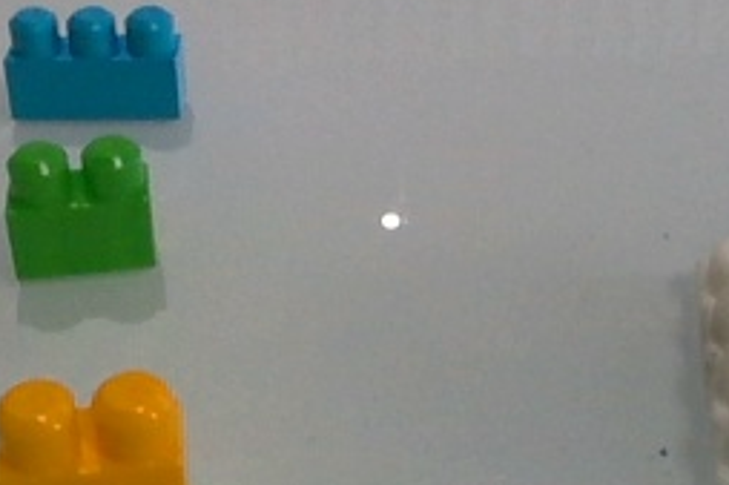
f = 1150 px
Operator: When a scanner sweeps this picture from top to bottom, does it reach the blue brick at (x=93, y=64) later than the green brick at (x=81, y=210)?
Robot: no
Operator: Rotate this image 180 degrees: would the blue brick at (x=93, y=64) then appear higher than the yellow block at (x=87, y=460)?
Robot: no
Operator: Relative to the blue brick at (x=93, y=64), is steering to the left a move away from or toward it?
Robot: toward
